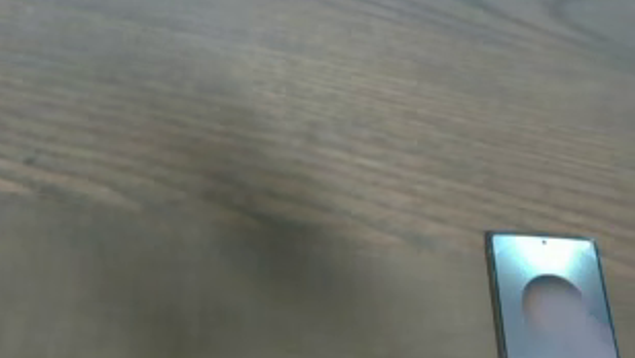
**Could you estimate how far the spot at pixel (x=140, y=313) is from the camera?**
36.6 cm.

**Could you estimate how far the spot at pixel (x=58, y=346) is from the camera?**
34.9 cm.

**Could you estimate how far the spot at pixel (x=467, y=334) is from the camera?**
39.4 cm.

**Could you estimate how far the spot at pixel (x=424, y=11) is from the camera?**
53.2 cm.

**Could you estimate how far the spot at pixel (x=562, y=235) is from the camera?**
44.6 cm.

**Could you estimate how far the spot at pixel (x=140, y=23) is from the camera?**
47.1 cm.

